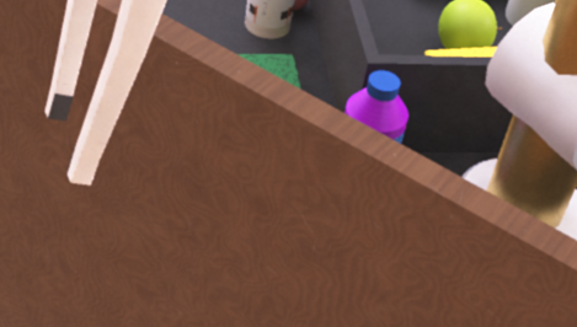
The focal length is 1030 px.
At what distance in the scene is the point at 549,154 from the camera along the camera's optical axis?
2.959 feet

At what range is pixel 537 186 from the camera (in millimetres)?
930

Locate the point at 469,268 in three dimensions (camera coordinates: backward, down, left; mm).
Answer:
(-571, 58, -100)

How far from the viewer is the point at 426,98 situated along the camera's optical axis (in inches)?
40.63

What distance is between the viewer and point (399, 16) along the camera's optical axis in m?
1.255

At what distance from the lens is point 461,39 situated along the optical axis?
116.6 cm

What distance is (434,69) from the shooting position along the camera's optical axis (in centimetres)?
100.6

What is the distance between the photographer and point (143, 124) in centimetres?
67.5

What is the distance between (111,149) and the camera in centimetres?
71.0

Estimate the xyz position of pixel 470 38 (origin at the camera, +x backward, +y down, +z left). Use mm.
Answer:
(-1163, -142, -207)

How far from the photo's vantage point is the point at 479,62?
101.3 cm
